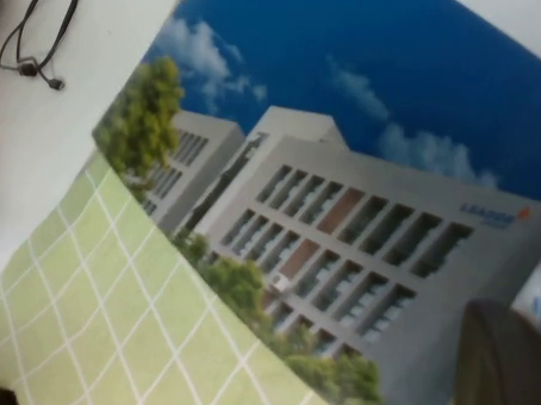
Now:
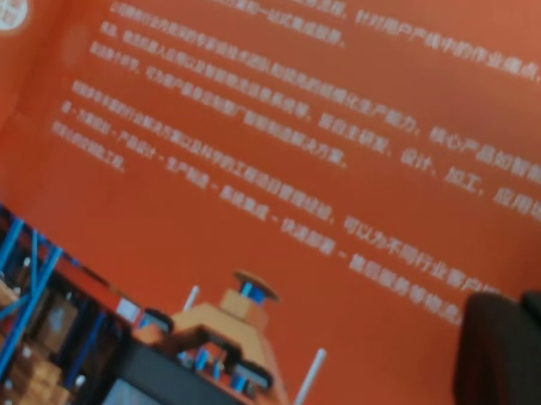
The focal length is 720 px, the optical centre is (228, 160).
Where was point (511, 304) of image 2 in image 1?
on the gripper
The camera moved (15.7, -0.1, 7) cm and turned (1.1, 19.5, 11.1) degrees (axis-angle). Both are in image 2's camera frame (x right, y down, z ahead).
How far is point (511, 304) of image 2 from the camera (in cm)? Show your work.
In image 1: it moves with the camera, so can't triangulate
Depth: about 11.4 cm
